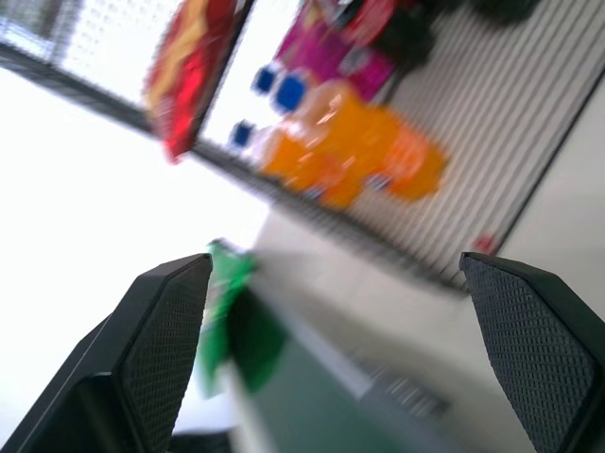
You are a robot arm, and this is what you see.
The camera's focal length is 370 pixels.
<question>How far away does pixel [383, 135] sit from the point where this was shot? Answer in m.</question>
<answer>0.290</answer>
<question>Please report the distance between the lens and pixel [132, 324]. Answer in m.</question>
<answer>0.065</answer>
<question>Distance, pixel [509, 52] to pixel [566, 403]? Answer in m.</question>
<answer>0.331</answer>
<question>So how far away from us is pixel [492, 294] in this picture? Answer in m.</question>
<answer>0.088</answer>
<question>How far are pixel [132, 324] and pixel [154, 330] from each other? Answer in m.</question>
<answer>0.004</answer>
